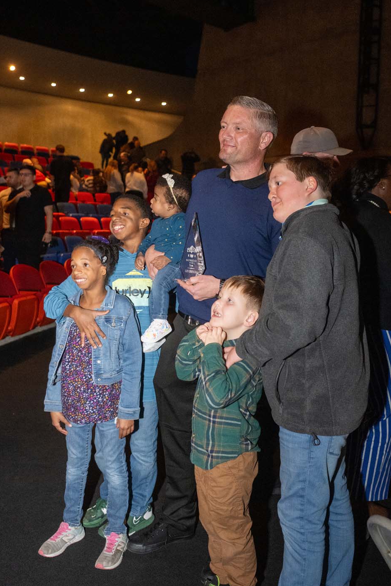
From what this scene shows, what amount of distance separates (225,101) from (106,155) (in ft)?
11.5

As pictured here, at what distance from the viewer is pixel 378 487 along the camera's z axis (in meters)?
2.43

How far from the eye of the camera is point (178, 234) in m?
2.41

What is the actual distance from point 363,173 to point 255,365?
3.98ft

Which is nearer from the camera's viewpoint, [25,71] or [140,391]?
[140,391]

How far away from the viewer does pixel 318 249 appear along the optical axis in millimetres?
1440

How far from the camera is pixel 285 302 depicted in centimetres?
144

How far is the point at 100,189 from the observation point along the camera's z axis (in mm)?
13012

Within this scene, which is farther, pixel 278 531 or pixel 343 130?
pixel 343 130

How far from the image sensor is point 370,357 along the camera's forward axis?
7.61 feet

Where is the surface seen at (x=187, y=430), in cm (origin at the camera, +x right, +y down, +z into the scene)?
(-3, 55, 221)

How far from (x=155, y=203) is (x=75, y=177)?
420 inches

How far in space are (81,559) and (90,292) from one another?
3.53 ft

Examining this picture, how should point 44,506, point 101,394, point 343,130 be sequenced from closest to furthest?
point 101,394, point 44,506, point 343,130

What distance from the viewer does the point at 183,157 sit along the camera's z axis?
41.8 ft

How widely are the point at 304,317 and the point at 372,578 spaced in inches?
53.2

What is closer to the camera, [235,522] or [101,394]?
[235,522]

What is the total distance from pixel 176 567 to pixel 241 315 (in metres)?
1.14

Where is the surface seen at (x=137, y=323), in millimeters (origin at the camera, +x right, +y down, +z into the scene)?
(-233, 125, 2260)

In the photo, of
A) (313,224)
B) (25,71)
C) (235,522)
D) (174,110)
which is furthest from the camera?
(174,110)

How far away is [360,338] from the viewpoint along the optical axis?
1604mm

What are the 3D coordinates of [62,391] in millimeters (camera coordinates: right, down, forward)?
(-526, 390, 2224)

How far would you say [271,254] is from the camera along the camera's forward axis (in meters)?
2.07
